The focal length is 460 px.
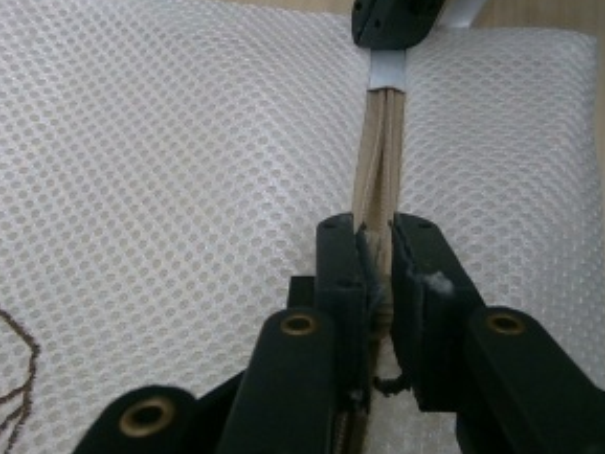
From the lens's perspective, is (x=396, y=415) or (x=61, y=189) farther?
(x=61, y=189)

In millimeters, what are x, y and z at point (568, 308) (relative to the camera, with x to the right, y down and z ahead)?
(73, 23, 120)

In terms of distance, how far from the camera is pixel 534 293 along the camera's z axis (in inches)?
4.74

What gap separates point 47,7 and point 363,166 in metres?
0.129

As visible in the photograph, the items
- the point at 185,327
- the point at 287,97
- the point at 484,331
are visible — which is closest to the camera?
the point at 484,331

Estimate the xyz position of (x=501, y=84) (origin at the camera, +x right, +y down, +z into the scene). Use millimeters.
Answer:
(65, -46, 143)

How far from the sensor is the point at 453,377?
0.245 ft

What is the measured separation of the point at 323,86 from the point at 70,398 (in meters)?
0.116

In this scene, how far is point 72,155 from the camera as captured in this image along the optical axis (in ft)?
0.478

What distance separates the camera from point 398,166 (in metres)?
0.139

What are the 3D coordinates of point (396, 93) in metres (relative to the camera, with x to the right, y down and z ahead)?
(0.032, -0.045, 0.149)

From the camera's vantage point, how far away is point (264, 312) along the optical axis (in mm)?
124

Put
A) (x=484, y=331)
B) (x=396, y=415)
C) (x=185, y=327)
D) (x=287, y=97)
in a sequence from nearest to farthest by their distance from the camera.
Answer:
(x=484, y=331), (x=396, y=415), (x=185, y=327), (x=287, y=97)

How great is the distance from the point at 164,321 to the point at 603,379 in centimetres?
11.9

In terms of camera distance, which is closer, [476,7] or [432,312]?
[432,312]

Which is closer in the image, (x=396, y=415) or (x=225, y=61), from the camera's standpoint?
(x=396, y=415)

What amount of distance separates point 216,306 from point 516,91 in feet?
0.374

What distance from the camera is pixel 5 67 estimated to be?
15.7 centimetres

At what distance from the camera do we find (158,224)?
0.136 m

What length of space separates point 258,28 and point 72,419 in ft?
0.444

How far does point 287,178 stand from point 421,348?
77 mm

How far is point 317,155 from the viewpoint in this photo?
142 mm

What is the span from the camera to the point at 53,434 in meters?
0.116
